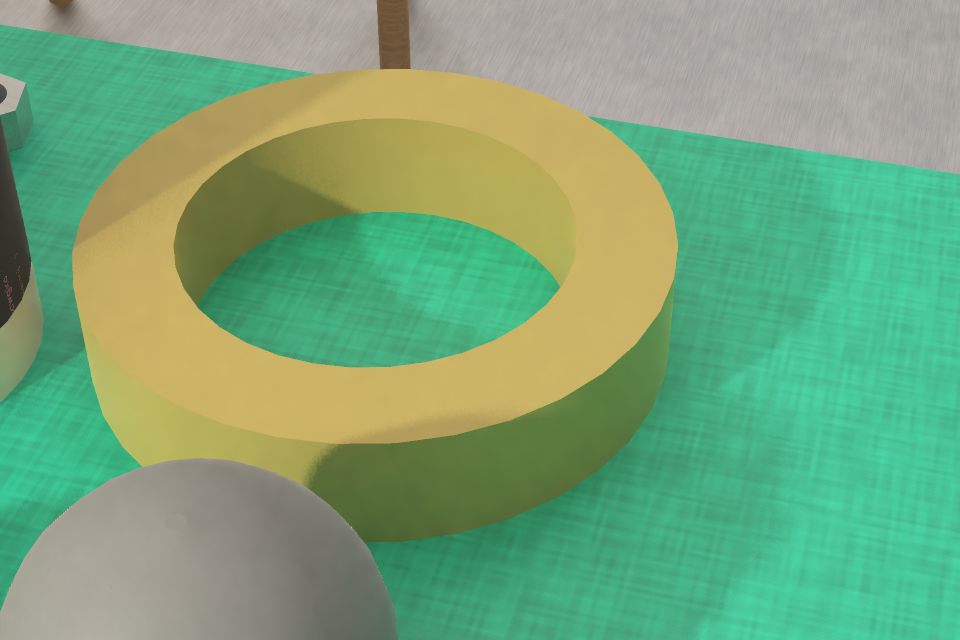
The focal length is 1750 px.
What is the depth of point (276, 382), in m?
0.30
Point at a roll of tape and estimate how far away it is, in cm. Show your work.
Pixel: (395, 421)
Endpoints: (77, 305), (672, 305)
Size in the image = 672 - 77 = 595 px
Physical size: about 10.7 cm
Distance from the camera = focal length * physical size / size in the image = 1750 * 10.7 / 595 = 31.5 cm
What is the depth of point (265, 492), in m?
0.24
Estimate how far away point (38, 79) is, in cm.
41.4
